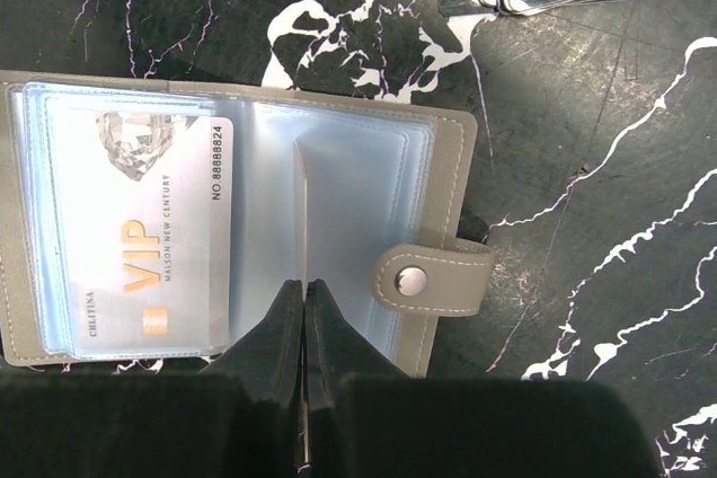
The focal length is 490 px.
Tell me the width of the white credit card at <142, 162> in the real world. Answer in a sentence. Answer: I'd estimate 2.1 inches.
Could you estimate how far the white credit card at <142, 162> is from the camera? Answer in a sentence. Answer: The depth is 6.1 inches.
